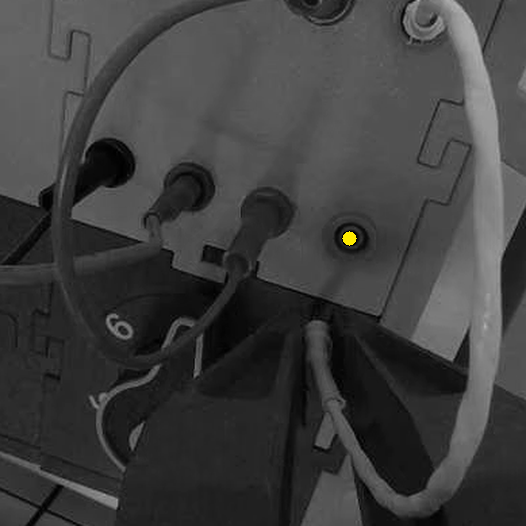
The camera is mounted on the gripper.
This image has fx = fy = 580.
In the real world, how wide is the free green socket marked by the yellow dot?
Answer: 0.013 metres
